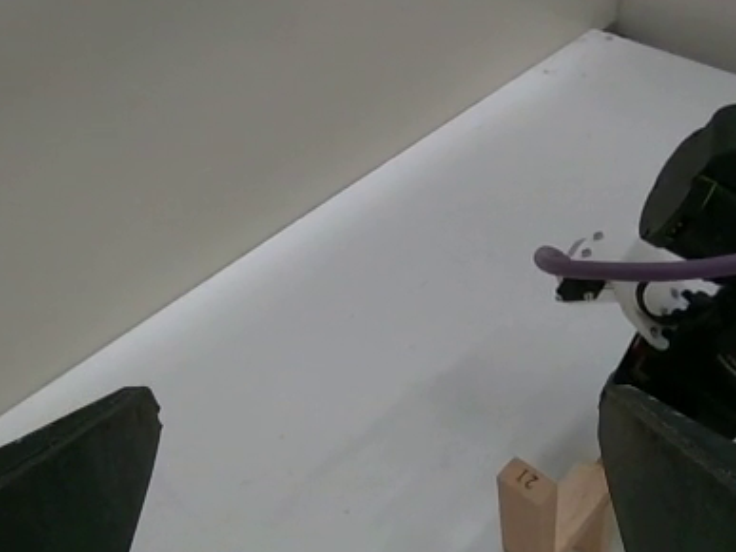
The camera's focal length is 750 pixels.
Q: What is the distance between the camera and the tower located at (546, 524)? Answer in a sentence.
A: That's 34.1cm.
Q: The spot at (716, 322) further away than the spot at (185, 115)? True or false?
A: false
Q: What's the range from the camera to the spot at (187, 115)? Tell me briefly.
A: Roughly 61.9cm.
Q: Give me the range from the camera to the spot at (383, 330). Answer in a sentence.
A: The spot at (383, 330) sits about 62.9cm away.
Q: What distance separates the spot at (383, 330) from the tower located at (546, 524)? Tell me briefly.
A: Roughly 30.5cm in a straight line.
